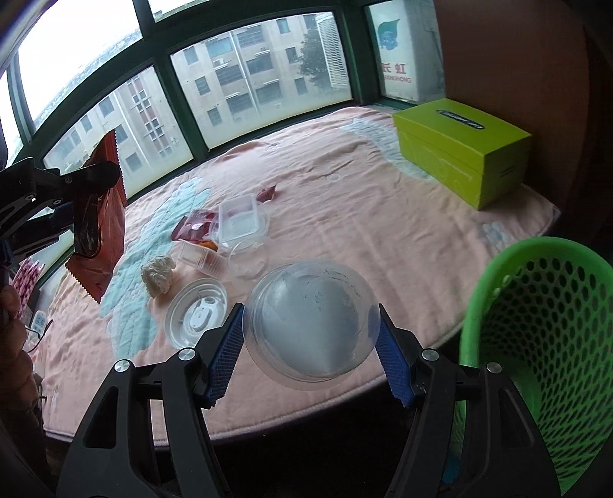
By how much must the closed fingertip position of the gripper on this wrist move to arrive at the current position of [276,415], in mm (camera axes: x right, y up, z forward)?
(-29, -106, 33)

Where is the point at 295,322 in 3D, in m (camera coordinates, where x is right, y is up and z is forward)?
(-0.005, -0.031, 0.094)

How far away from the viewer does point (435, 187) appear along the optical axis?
0.317 metres

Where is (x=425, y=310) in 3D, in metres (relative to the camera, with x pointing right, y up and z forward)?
(0.109, -0.059, 0.196)

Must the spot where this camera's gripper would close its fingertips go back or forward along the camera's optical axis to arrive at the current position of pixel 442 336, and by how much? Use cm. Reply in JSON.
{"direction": "forward", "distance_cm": 4.4}

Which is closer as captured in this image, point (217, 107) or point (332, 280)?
point (332, 280)

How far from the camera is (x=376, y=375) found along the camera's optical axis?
0.169 meters

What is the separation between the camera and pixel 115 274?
0.384 m

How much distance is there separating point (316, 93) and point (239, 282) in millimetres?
740

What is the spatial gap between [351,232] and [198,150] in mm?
629

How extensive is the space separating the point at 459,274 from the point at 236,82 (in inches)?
30.63

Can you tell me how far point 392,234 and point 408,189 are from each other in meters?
0.101

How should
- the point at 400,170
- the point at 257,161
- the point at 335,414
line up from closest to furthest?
the point at 335,414, the point at 400,170, the point at 257,161

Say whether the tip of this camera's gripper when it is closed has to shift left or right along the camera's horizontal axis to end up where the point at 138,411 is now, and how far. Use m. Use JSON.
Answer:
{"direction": "left", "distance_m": 0.056}

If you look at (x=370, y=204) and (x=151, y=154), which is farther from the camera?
(x=151, y=154)

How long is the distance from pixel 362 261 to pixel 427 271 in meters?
0.073

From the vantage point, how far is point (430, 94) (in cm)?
77.2

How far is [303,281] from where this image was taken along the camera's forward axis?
0.332 ft

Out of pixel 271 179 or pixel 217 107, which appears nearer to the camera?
pixel 271 179

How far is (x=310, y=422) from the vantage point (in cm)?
16.2

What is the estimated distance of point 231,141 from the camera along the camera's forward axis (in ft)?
2.327

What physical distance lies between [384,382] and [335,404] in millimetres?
44

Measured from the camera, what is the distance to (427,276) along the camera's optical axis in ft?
0.719

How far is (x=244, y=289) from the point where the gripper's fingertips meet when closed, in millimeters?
165

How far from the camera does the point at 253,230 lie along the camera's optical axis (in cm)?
32.9

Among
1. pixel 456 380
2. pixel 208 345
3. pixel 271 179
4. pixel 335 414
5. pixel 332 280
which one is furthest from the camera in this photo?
pixel 271 179

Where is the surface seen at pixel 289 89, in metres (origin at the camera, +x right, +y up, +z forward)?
(-0.064, 0.537, 0.674)
